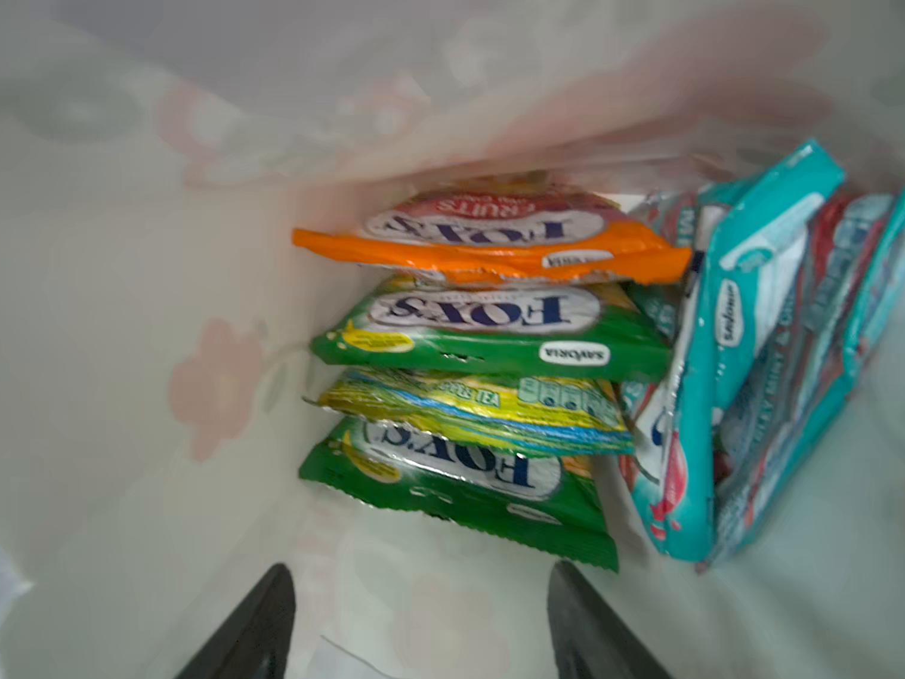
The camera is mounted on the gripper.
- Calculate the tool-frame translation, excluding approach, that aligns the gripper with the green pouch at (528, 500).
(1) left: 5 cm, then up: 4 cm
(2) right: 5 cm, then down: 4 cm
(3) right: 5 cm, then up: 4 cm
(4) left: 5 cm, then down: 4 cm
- 2
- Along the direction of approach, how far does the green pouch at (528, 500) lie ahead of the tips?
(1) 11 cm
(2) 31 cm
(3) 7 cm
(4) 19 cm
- 3
